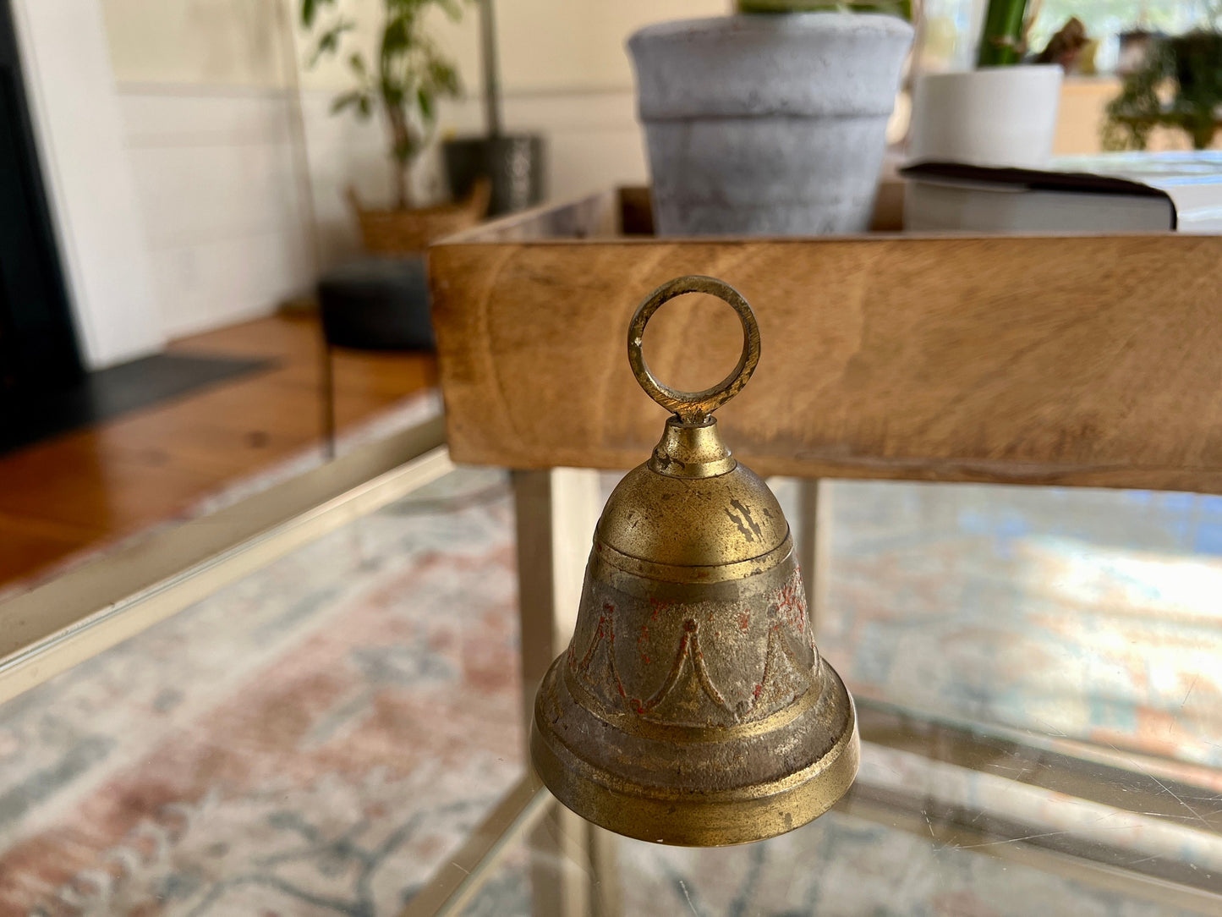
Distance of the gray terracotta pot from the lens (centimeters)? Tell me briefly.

The camera is 60.5 centimeters from the gray terracotta pot.

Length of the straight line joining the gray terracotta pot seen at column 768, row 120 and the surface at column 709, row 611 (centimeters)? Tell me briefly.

About 24.7 centimeters.

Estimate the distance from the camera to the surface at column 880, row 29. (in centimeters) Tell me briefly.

60.0 centimeters.

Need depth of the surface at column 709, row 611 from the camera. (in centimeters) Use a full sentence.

The camera is 49.2 centimeters from the surface at column 709, row 611.

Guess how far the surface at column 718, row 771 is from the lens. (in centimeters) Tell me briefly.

Looks like 49.3 centimeters.

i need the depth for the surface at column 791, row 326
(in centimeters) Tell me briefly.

Estimated at 56.6 centimeters.

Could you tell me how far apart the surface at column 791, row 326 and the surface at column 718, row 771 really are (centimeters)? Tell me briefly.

I'd say 19.6 centimeters.

